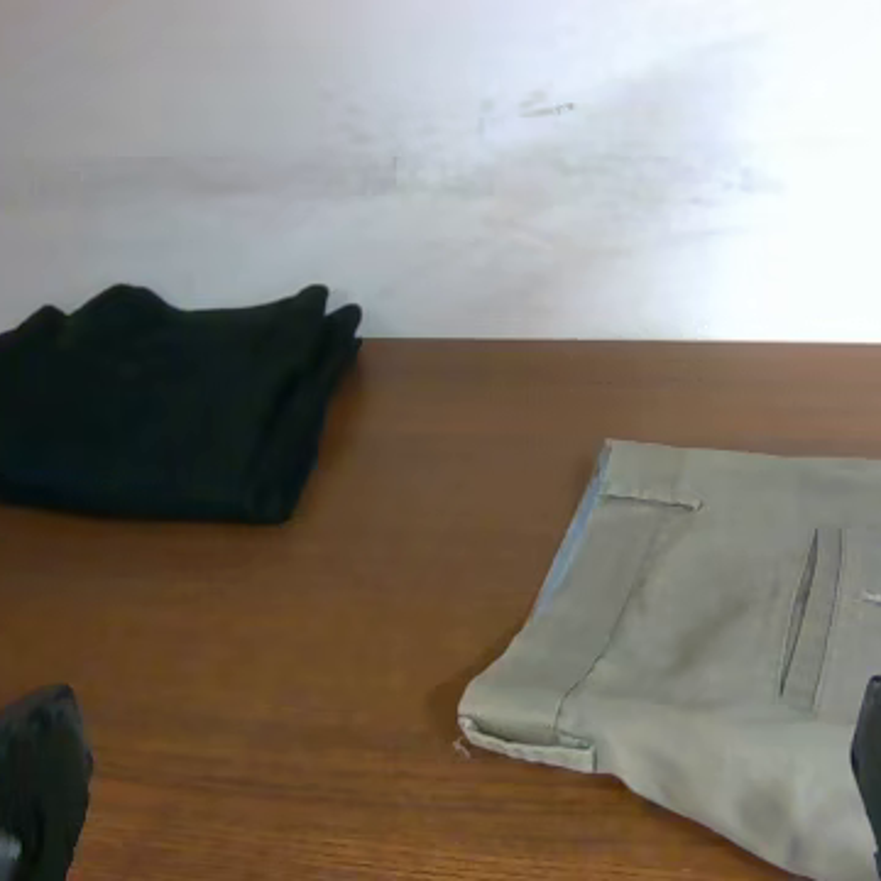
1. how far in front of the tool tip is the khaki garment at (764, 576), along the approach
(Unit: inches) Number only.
9.3
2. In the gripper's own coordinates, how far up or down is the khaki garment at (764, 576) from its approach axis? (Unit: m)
down: 0.148
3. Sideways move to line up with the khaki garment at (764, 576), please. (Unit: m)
right: 0.135
